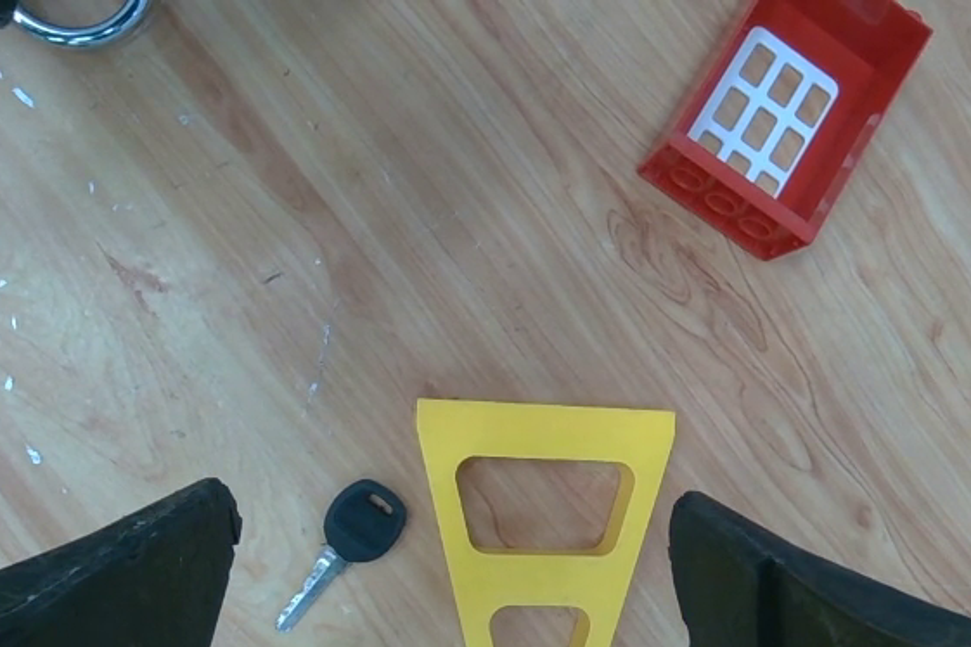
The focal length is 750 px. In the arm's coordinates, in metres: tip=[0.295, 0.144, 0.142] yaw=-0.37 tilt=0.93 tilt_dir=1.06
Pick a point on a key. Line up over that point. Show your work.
Key: pixel (366, 511)
Where the gripper would land: (404, 474)
Gap right in the image: about -0.014 m
Gap up in the image: about -0.013 m
Image right, in the arm's axes = (cos(yaw), sin(yaw)) = (cos(-0.37), sin(-0.37)) = (0.932, -0.362)
Image up, in the arm's axes = (-sin(yaw), cos(yaw)) = (0.362, 0.932)
Move = gap right * image right + gap up * image up = -0.014 * (0.932, -0.362) + (-0.013) * (0.362, 0.932) = (-0.018, -0.007) m
New position = tip + move = (0.295, 0.144) + (-0.018, -0.007) = (0.277, 0.137) m
Length of the move = sqrt((-0.018)^2 + (-0.007)^2) = 0.019 m
Already lined up (within 0.02 m)? 0.019 < 0.02, so yes
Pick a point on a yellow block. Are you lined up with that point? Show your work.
Yellow block: pixel (468, 428)
Where the gripper would land: (404, 474)
Gap right in the image: about 0.022 m
Gap up in the image: about 0.016 m
Image right, in the arm's axes = (cos(yaw), sin(yaw)) = (cos(-0.37), sin(-0.37)) = (0.932, -0.362)
Image up, in the arm's axes = (-sin(yaw), cos(yaw)) = (0.362, 0.932)
Move = gap right * image right + gap up * image up = 0.022 * (0.932, -0.362) + 0.016 * (0.362, 0.932) = (0.026, 0.007) m
New position = tip + move = (0.295, 0.144) + (0.026, 0.007) = (0.321, 0.151) m
Length of the move = sqrt(0.026^2 + 0.007^2) = 0.027 m
Lined up (within 0.02 m)? 0.027 >= 0.02, so no
